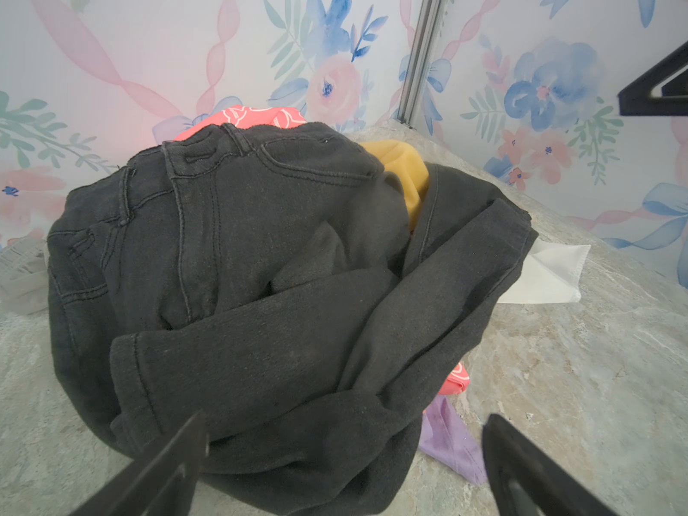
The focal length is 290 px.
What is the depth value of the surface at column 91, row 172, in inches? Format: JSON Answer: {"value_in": 15.3}
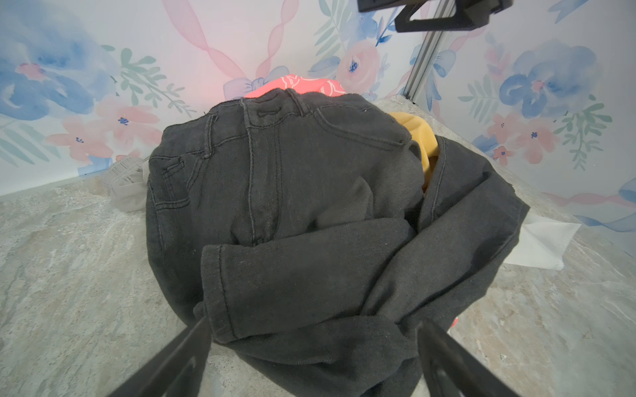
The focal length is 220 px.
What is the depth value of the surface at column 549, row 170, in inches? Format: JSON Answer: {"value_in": 20.3}
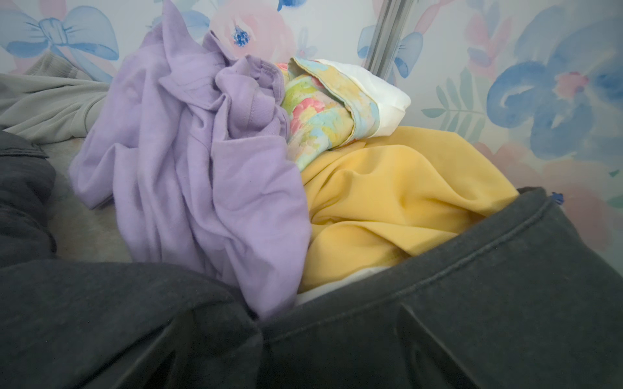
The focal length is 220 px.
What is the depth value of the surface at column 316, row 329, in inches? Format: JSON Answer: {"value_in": 4.0}
